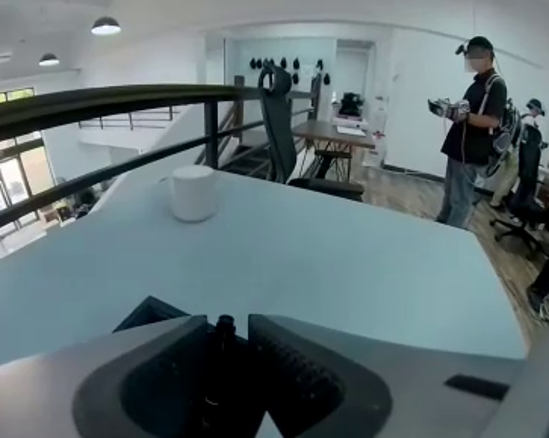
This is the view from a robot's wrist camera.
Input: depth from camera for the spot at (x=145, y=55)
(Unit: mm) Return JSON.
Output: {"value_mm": 3886}
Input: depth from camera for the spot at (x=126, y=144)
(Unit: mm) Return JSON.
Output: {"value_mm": 5152}
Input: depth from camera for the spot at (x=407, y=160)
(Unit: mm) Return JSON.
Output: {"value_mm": 3630}
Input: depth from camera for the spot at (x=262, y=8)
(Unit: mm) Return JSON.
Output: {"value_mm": 3044}
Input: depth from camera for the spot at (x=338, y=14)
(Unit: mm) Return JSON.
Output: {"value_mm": 2849}
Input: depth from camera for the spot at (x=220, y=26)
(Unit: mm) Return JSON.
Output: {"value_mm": 3334}
